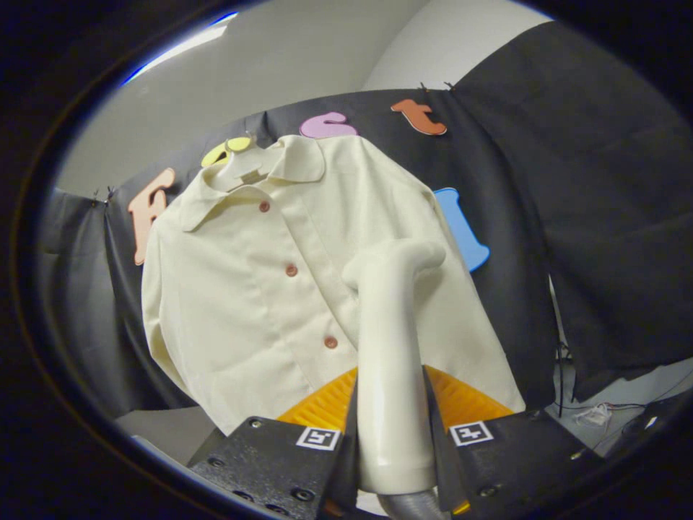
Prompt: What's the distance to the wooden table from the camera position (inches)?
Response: not in frame

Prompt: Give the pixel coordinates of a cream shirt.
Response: (274,289)

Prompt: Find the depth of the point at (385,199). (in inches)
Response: 12.1 inches

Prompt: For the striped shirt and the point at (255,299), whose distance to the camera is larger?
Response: can't see any striped shirt

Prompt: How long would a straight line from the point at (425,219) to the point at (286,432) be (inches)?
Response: 11.6 inches

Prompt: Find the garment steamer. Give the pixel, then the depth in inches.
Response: (393,361), 4.2 inches

